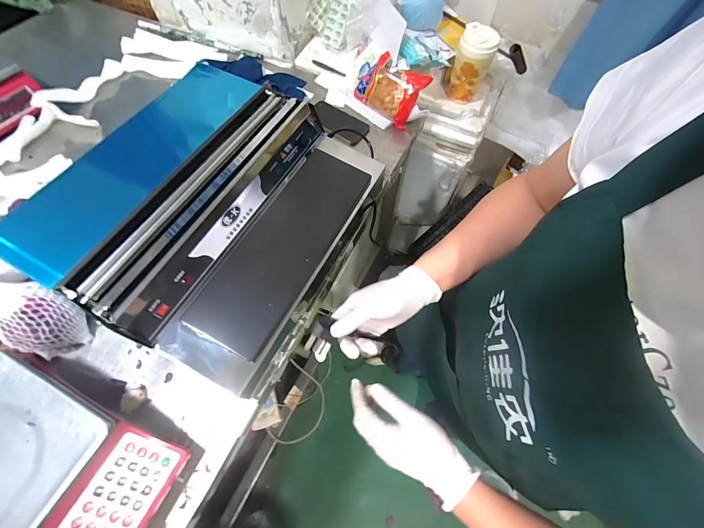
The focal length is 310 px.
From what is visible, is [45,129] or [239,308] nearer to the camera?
[239,308]

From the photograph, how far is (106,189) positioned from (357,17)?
0.74 metres

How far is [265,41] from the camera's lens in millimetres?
854

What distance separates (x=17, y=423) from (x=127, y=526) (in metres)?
0.19

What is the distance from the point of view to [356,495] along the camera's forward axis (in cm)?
109.3

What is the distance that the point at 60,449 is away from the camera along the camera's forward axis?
38.4 cm

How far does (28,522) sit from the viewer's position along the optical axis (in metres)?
0.35

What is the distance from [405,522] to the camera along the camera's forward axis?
1.04 meters

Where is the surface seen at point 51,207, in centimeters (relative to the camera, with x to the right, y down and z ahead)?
(-48.6, -9.2, 50.2)

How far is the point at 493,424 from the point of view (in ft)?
1.10

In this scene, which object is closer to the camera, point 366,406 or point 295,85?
point 366,406

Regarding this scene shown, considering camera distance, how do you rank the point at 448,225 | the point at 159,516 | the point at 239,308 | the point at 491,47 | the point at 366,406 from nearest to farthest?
the point at 366,406 < the point at 159,516 < the point at 239,308 < the point at 491,47 < the point at 448,225

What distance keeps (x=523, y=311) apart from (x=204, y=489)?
0.50m

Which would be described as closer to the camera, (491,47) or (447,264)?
(447,264)

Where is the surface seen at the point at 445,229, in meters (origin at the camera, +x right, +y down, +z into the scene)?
(0.309, -0.113, 1.026)

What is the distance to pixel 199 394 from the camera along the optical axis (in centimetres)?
51.6

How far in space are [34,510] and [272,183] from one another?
0.52 m

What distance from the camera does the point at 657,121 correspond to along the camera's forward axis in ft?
0.67

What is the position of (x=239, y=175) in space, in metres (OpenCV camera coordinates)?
(-0.186, -0.147, 0.515)

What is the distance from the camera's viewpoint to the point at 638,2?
728 mm

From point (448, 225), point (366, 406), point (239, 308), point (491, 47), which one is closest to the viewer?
point (366, 406)

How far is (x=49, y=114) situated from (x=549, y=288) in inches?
41.71

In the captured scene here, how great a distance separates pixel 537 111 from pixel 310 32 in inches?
30.41
